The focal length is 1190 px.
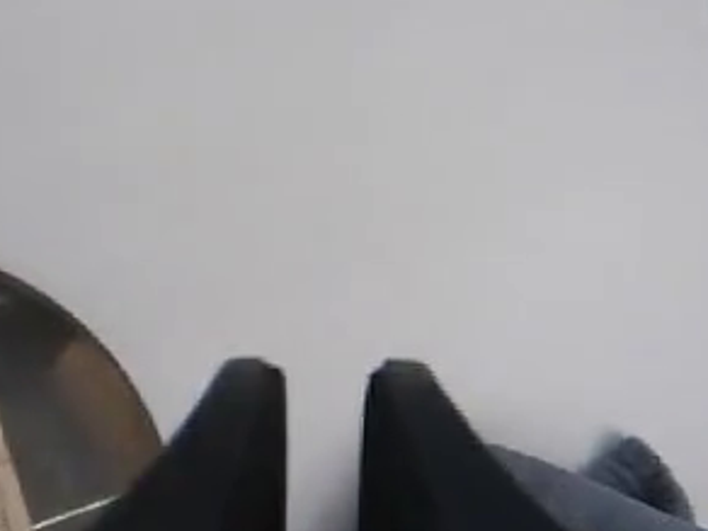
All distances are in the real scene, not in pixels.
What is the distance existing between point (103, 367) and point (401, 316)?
0.13m

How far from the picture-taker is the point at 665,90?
1.964 ft

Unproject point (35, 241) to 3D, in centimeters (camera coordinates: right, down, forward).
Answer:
(-13.5, -1.0, 50.1)

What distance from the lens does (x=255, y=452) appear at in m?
0.11

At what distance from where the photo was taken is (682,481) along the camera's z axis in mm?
526

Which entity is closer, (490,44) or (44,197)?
(44,197)

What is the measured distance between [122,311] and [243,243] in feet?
0.20

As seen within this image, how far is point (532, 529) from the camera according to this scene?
3.48 inches

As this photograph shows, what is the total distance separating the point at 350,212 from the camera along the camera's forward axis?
0.54 m

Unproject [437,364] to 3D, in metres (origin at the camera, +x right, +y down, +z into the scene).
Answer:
(0.036, 0.042, 0.519)

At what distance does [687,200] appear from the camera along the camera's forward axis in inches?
22.74

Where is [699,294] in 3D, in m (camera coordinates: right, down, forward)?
(0.159, 0.013, 0.560)

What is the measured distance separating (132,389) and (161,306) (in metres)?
0.04

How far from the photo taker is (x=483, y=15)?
0.59 meters

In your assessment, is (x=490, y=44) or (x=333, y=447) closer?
(x=333, y=447)

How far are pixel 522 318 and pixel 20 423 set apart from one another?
0.718ft

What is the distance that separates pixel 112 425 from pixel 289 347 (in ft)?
0.26

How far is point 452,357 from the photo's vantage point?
523 mm

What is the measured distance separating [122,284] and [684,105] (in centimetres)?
29.3

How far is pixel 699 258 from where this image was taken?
1.860ft
